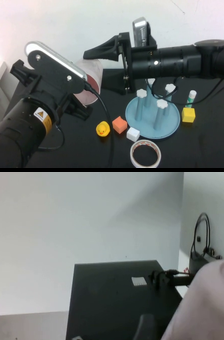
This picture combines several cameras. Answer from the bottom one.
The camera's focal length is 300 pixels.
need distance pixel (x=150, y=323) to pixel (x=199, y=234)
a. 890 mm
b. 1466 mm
a. 890 mm
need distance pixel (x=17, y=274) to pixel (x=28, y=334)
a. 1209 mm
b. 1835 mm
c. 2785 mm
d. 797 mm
a. 1209 mm
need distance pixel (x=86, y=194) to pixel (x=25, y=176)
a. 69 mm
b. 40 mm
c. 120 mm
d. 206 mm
d. 206 mm
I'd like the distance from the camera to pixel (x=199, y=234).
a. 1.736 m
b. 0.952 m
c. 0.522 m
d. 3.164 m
b. 0.952 m
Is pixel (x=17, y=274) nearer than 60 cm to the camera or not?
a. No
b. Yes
a. No
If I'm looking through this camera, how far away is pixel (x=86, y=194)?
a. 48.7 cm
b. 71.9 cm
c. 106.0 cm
c. 106.0 cm
